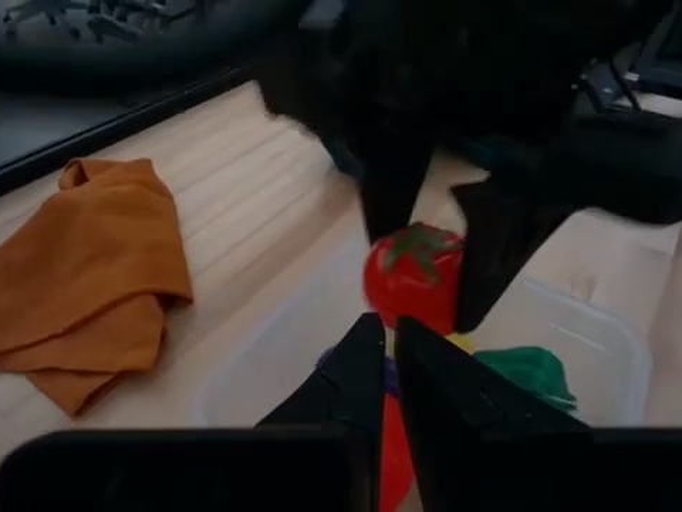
Verify: point x=530, y=165 has smaller depth from the camera than point x=122, y=182. (yes/no)
yes

From where the camera sits, does point x=124, y=160 lie nearer than point x=603, y=130? (yes/no)
no

What distance is point x=363, y=364 from the camera at? Give it in mm. Roughly is fine. Answer in a sentence.
Measured from the camera, point x=363, y=364 is 78 mm away.

Find the distance between point x=405, y=204 and the camera. Give it in mm. Roughly is fine. Answer in a sentence.
Point x=405, y=204 is at a depth of 237 mm.

what depth is point x=226, y=233 at
Give it in mm. Roughly is fine. Answer in a sentence.
Point x=226, y=233 appears at a camera distance of 391 mm.

